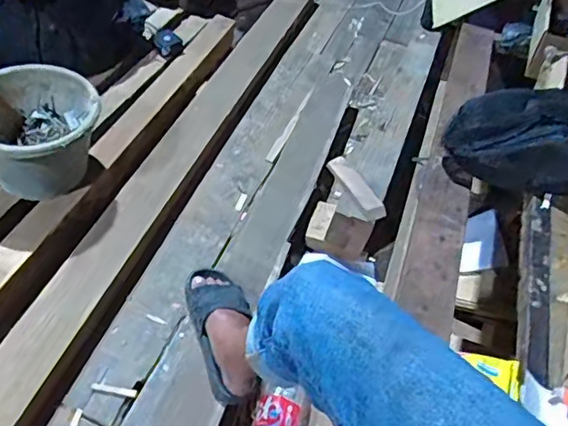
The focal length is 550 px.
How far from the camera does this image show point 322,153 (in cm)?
156.1

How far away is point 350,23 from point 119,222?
4.255 feet

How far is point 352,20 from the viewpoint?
2124mm

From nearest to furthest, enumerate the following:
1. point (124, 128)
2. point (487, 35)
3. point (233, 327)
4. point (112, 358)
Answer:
point (233, 327), point (112, 358), point (487, 35), point (124, 128)

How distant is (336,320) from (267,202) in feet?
2.800

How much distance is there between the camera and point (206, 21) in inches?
74.32

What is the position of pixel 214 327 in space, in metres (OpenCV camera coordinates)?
(-0.127, 0.208, 1.015)

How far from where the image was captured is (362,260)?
1328 millimetres

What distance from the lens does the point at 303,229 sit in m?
1.341

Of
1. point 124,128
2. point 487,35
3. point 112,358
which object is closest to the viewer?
point 112,358

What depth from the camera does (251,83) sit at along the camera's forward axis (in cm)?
172.1

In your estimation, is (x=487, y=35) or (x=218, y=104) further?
(x=218, y=104)

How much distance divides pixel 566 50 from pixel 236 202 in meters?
0.832

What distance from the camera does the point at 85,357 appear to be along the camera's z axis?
1.105 metres

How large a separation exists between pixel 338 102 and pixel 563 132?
1.052 meters

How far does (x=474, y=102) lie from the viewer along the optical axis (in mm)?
936

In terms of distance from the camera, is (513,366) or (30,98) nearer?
(513,366)

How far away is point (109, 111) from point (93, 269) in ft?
1.582

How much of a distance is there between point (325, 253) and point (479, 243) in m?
0.367

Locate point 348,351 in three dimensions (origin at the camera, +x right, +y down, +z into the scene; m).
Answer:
(0.062, 0.132, 0.542)

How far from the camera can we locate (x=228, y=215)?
142.1cm

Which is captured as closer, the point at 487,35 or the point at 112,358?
the point at 112,358

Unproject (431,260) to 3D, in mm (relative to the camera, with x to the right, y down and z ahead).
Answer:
(214, 67, 816)
